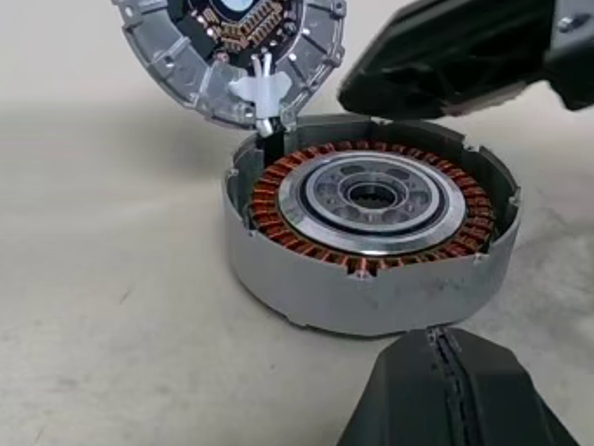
Question: Between the point at [434, 297] and the point at [330, 180], what's closest to the camera? Tell me briefly.
Answer: Going with the point at [434, 297].

Question: Checking: how far is the point at [152, 323] from my camera right now? Use m. Tell me briefly.
Answer: Close to 0.205 m.

Question: Judging from the image, how far is the point at [152, 323] from the point at [298, 253]? Use m. Answer in a sentence.
Answer: It's about 0.050 m.

